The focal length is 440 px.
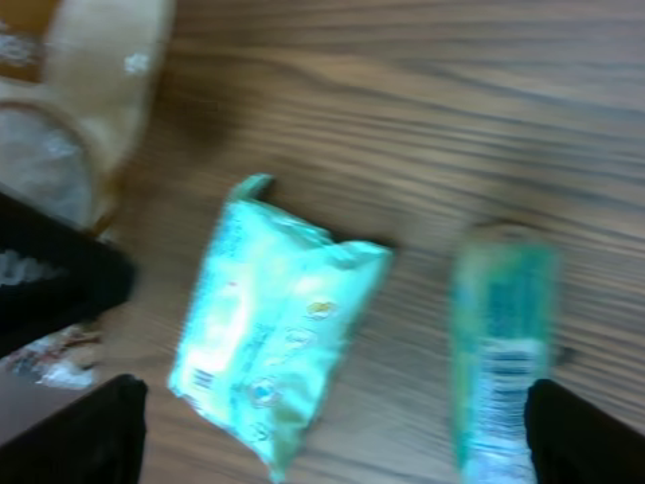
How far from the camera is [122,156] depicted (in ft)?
0.79

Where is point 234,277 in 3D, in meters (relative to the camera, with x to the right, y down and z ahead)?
(-0.036, 0.015, 0.183)

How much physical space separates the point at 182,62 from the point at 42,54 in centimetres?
6.3

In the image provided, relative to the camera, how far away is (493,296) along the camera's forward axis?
11.9 centimetres

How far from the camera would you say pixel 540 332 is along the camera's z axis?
118 millimetres

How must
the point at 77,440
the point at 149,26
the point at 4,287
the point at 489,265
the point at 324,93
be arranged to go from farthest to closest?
the point at 149,26 → the point at 324,93 → the point at 4,287 → the point at 489,265 → the point at 77,440

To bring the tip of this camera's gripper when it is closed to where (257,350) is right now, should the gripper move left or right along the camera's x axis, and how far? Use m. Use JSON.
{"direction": "left", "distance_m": 0.032}

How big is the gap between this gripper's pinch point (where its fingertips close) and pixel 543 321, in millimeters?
62

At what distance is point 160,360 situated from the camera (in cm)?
24.5

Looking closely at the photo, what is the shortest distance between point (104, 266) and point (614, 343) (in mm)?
182

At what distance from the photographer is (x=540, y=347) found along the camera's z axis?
0.389ft

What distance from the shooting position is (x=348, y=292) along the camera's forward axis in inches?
6.42

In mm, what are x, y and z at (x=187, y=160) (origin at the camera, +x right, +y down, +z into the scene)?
(-68, -41, 223)

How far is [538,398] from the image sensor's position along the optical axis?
0.09 m

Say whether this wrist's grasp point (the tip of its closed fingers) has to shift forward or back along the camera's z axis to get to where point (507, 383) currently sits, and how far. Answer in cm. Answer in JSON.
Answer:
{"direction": "forward", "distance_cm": 2.5}

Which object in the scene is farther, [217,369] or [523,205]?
[217,369]

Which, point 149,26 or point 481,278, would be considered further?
point 149,26

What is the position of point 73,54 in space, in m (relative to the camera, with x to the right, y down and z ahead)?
(-0.118, -0.089, 0.211)

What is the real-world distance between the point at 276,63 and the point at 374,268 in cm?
10.4

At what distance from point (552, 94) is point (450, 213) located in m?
0.06

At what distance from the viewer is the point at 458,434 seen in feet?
0.42

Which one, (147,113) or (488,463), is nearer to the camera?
(488,463)

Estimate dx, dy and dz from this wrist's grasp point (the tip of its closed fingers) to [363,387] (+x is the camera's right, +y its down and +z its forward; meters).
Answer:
(0.014, 0.031, 0.101)

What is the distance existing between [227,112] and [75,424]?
0.16 m

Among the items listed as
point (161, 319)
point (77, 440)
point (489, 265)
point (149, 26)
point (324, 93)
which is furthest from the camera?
point (161, 319)

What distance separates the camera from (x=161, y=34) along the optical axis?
0.22 meters

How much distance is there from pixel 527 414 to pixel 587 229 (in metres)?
0.09
